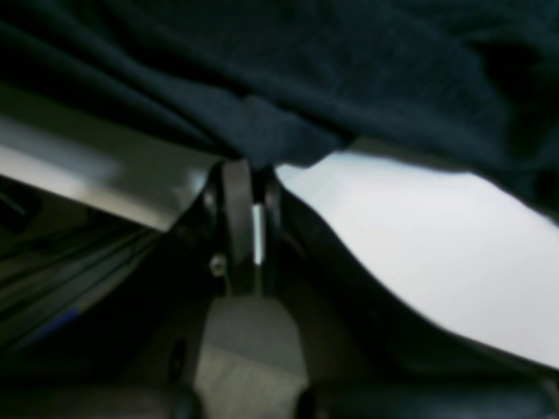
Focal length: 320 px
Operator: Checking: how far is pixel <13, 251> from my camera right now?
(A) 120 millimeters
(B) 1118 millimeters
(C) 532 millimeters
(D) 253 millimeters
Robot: D
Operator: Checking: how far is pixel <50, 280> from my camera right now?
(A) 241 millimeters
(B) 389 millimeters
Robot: A
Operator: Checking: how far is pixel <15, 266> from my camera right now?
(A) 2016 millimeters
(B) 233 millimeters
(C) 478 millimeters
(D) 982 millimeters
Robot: B
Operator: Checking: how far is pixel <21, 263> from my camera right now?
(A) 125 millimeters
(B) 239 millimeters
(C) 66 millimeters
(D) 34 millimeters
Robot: B
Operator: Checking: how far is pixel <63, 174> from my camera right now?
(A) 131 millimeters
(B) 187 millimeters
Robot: A
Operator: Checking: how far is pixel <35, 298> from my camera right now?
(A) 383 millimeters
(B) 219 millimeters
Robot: B
